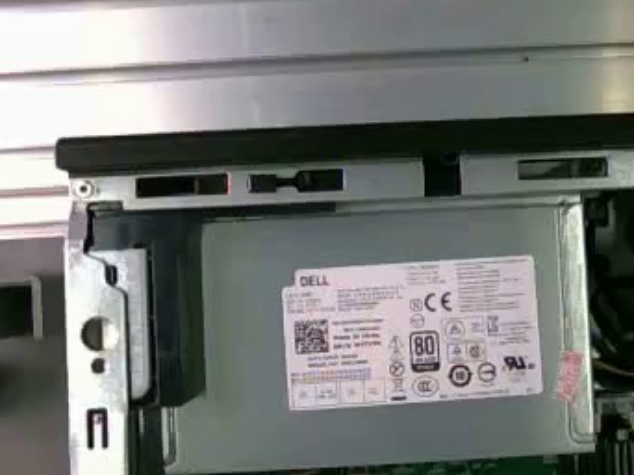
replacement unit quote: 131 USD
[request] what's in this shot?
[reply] An opened computer chassis with a grey metal Dell power supply inside, lying on a ridged silver metal surface.
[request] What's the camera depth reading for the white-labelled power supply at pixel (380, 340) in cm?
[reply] about 22.2cm
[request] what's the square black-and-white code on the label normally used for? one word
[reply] Scanning
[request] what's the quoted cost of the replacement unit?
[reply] 131 USD
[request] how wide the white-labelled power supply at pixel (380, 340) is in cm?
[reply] about 7.6cm
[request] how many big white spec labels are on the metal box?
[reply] Just one
